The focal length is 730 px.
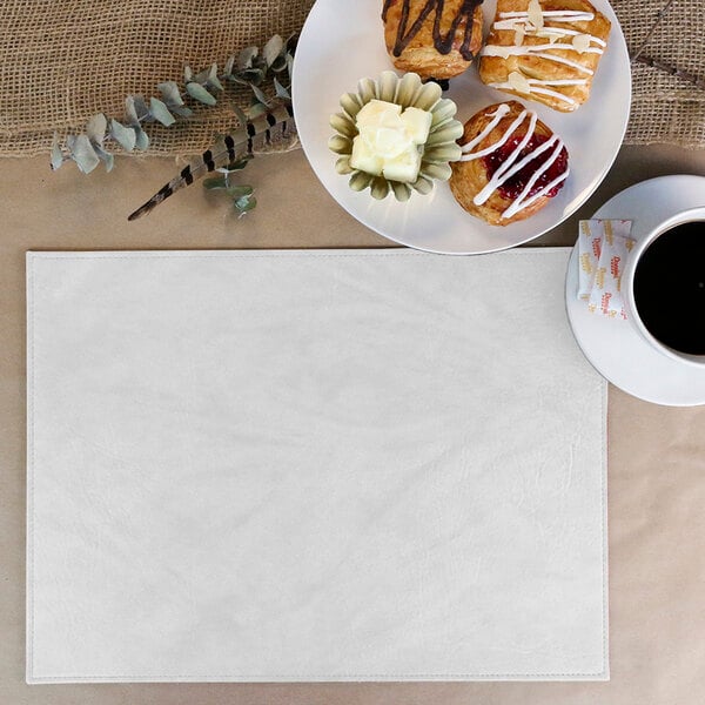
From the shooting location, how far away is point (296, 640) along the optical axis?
2.44ft

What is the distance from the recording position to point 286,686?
0.75 m

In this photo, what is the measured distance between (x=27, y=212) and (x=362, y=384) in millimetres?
383

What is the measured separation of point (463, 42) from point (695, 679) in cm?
66

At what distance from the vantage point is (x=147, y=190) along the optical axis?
0.74 m

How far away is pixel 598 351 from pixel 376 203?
0.25 meters

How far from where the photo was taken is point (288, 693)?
0.75 metres

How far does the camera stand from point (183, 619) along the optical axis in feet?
2.46

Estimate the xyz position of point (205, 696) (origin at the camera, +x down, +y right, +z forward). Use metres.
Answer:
(0.36, -0.15, 0.75)

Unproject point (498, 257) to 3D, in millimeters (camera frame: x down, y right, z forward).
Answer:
(-94, 145, 726)

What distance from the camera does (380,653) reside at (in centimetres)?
74

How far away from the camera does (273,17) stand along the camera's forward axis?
2.33ft

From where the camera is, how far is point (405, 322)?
73 centimetres

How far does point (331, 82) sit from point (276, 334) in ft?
0.81

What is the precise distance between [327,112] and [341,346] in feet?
0.74

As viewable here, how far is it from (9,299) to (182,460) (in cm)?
24

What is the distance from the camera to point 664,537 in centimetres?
73

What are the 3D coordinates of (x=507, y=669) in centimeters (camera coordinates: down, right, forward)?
(32, 16, 74)
